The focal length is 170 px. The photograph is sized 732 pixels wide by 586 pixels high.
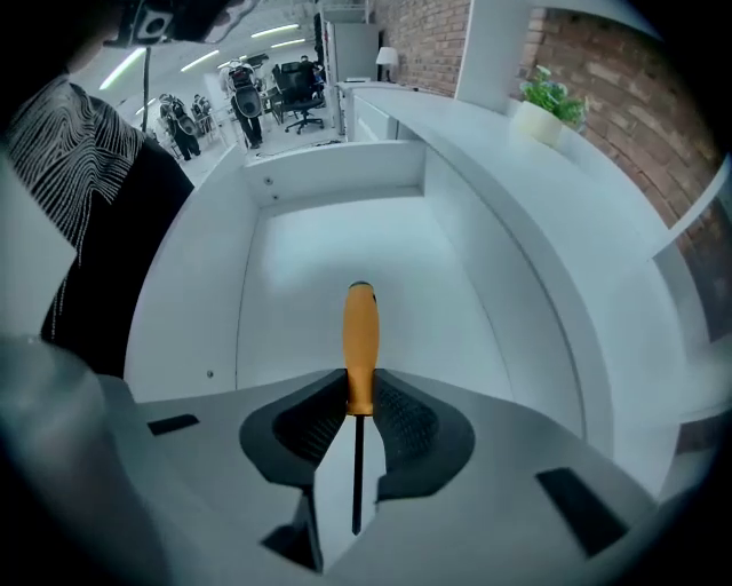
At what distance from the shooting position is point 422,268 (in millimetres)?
215

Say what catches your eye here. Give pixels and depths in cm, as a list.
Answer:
- screwdriver [358, 343]: 11.8 cm

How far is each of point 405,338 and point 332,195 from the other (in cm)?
24.3

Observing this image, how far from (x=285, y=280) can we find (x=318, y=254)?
5.4 centimetres

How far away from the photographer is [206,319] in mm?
137

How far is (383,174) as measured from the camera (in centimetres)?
25.1

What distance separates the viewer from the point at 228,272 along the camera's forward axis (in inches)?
6.95

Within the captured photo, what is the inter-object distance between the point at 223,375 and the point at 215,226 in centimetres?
16.7

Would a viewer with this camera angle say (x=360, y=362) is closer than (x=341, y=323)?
Yes

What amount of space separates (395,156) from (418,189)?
74 millimetres

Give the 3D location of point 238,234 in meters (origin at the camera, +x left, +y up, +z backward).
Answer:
(0.168, 0.073, -0.201)

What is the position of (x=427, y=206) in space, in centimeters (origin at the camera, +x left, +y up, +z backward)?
(-10.9, 13.5, -26.2)

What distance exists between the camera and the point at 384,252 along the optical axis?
22.4 centimetres

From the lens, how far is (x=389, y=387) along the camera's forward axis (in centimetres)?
8.8

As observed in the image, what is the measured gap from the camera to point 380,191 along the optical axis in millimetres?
270

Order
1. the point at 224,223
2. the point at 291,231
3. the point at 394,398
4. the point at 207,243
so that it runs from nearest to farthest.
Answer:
1. the point at 394,398
2. the point at 207,243
3. the point at 224,223
4. the point at 291,231

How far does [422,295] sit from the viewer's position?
19.9cm

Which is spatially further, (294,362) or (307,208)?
(307,208)
